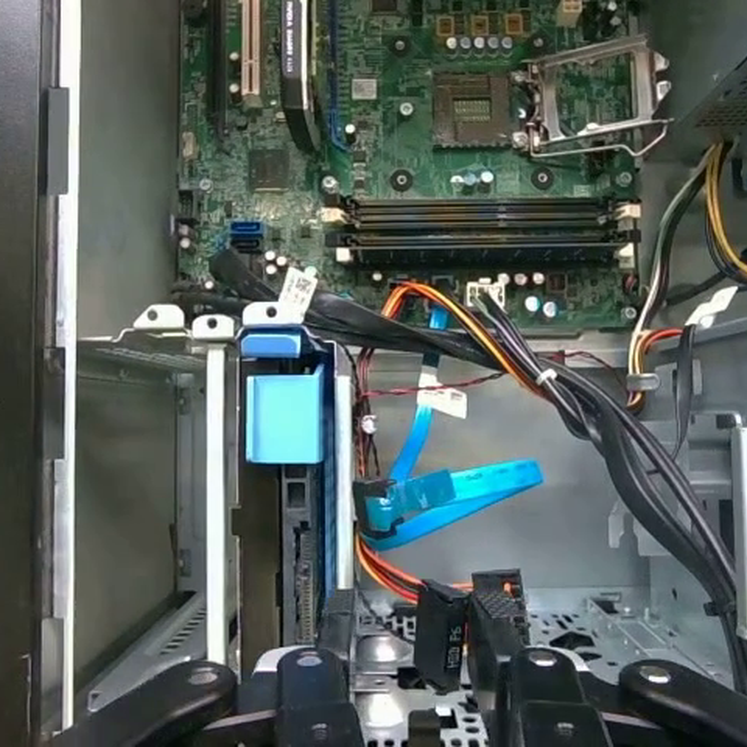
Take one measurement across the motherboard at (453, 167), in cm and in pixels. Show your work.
True size ≈ 24.2 cm
Opposite edges: (179, 167), (634, 167)
Size in pixels = 634 - 179 = 455 px
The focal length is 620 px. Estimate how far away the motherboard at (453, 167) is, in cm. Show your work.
Depth = focal length · true size / size in pixels = 620 · 24.2 / 455 = 33.0 cm
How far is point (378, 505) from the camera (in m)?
0.237
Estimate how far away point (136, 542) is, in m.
0.269
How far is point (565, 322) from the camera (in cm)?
32.3
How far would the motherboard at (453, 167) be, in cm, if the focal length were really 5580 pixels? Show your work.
Depth = focal length · true size / size in pixels = 5580 · 24.2 / 455 = 296.8 cm
